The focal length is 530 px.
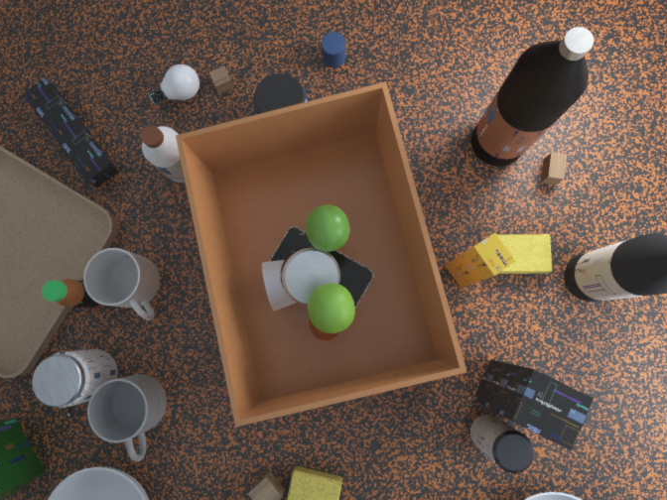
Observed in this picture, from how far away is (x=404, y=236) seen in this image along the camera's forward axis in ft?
2.829

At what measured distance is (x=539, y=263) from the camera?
0.826 meters

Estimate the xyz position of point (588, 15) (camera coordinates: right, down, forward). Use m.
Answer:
(0.431, -0.398, 0.914)

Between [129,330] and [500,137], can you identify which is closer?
[500,137]

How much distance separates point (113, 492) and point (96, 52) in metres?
0.750

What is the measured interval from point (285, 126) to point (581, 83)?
15.26 inches

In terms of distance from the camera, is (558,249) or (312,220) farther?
(558,249)

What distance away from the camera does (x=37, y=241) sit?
881 millimetres

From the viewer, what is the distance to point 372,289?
85.4 cm

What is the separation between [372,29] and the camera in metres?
0.922

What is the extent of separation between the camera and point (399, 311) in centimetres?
84.7

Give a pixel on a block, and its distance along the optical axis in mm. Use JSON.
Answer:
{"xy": [554, 168], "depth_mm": 842}

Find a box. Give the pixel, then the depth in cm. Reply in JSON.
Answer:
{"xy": [70, 133], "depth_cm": 86.9}

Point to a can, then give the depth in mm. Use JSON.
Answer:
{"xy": [308, 272], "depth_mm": 752}

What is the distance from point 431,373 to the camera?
2.232 feet

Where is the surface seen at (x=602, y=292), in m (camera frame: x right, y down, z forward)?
(0.375, 0.059, 0.753)

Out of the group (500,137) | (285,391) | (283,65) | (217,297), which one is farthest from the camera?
(283,65)

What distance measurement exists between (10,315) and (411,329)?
0.664m

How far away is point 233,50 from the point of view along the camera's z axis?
924 millimetres

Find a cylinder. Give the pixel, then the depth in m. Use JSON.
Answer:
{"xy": [333, 50], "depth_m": 0.868}

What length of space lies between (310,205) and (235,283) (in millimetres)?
177
